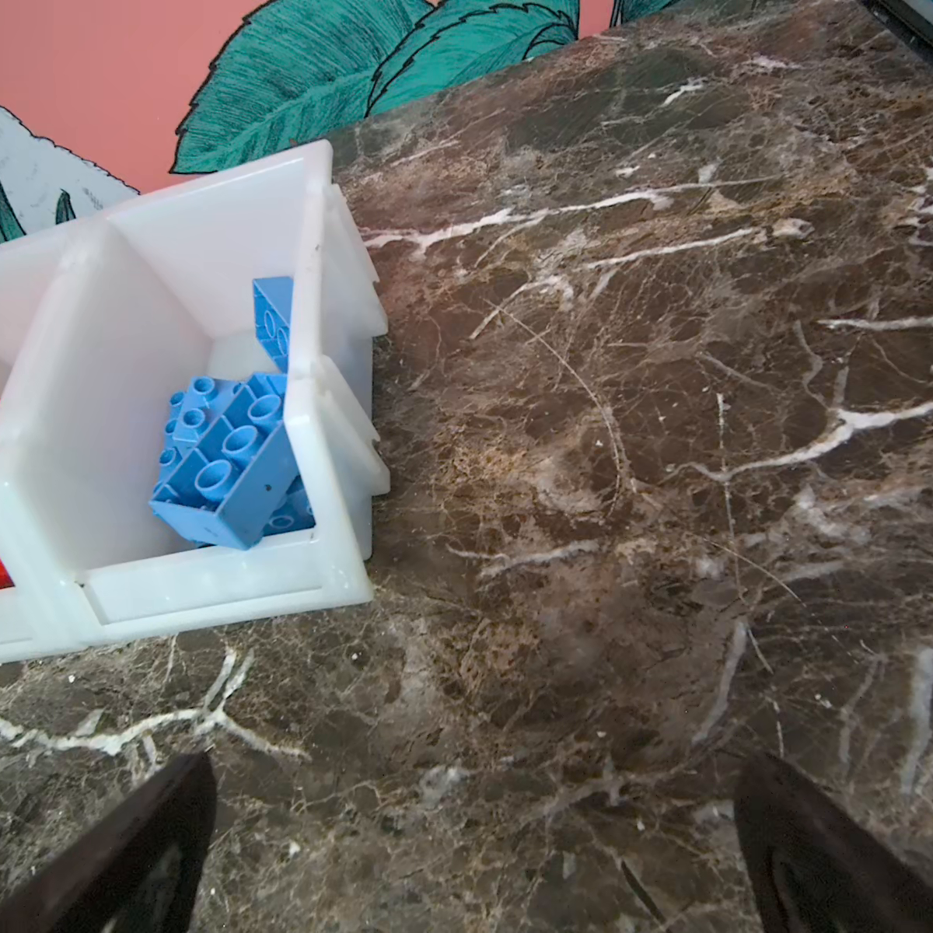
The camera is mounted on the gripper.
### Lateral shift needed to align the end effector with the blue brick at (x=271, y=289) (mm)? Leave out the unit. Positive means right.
-96

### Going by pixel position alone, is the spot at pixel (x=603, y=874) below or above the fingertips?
below

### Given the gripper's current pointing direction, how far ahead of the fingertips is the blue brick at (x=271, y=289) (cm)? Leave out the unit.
21.2

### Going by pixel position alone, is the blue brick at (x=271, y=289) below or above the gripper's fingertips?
above

